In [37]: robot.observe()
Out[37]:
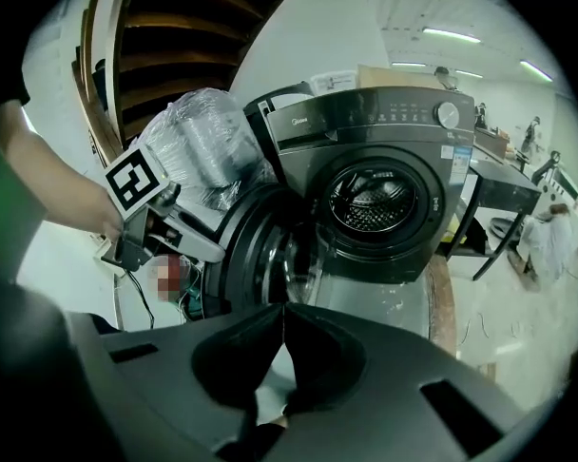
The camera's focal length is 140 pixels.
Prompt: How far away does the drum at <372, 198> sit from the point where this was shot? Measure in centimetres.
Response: 81.6

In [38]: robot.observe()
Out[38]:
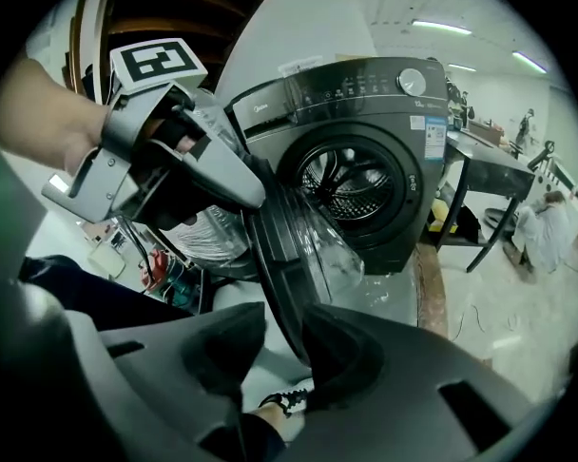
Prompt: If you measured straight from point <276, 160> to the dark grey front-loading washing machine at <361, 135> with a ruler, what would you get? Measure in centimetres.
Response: 25.8

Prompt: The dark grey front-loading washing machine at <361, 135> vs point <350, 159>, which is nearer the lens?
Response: dark grey front-loading washing machine at <361, 135>

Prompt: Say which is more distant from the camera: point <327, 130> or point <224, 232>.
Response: point <224, 232>

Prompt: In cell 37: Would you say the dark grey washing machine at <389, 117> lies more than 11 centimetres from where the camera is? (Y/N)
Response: Y

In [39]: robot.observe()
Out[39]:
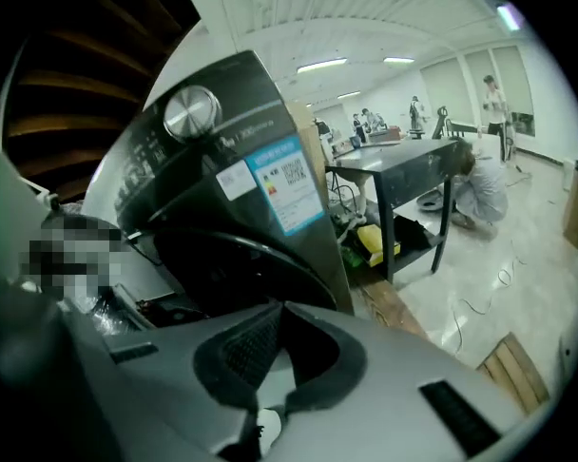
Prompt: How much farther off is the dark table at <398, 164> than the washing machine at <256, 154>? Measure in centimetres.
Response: 21.5

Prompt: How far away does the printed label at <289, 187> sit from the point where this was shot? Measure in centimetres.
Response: 17.0

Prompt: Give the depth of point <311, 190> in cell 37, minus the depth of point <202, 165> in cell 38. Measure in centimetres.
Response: 40.2

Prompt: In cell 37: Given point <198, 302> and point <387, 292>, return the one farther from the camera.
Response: point <198, 302>

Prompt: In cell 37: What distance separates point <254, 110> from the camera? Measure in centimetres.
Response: 89.9

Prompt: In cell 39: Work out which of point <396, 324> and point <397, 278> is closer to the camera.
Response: point <396, 324>

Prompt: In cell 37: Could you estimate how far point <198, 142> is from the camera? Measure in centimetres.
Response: 42.2

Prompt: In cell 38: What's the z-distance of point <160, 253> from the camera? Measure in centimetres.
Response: 74.2

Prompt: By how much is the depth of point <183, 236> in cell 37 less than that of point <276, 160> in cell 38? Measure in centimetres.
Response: 28.2

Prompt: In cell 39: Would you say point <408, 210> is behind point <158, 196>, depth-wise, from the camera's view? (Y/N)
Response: Y

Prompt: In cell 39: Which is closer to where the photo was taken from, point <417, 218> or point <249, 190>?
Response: point <249, 190>

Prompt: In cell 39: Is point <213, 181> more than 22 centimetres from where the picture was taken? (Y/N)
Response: N

